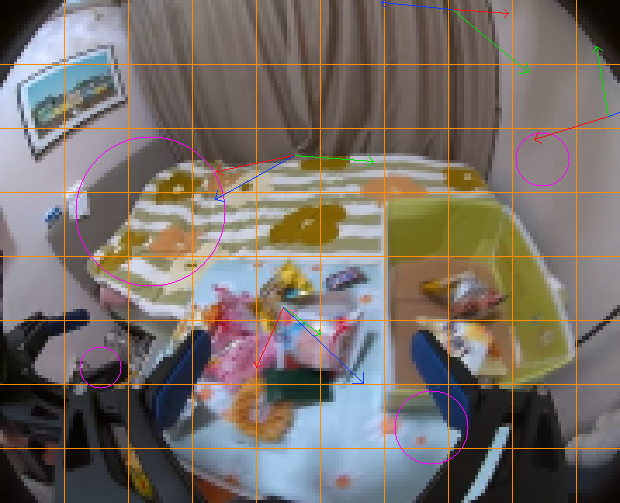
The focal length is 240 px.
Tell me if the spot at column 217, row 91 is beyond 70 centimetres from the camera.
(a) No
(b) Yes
b
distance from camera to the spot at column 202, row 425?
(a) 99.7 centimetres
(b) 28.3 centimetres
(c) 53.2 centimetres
b
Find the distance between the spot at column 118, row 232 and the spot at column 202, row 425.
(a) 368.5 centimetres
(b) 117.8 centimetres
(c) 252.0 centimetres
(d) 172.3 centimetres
b
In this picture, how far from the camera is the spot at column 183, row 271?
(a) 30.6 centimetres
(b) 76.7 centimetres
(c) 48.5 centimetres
b
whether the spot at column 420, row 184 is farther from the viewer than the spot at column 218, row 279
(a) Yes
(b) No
a
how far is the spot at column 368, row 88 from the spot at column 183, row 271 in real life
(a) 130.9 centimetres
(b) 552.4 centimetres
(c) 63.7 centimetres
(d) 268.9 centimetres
a
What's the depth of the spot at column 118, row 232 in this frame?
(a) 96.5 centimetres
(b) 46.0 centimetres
a
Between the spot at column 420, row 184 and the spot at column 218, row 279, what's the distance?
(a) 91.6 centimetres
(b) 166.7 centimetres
a
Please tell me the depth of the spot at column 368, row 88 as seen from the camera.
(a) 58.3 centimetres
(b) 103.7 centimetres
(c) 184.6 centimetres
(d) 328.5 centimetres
b
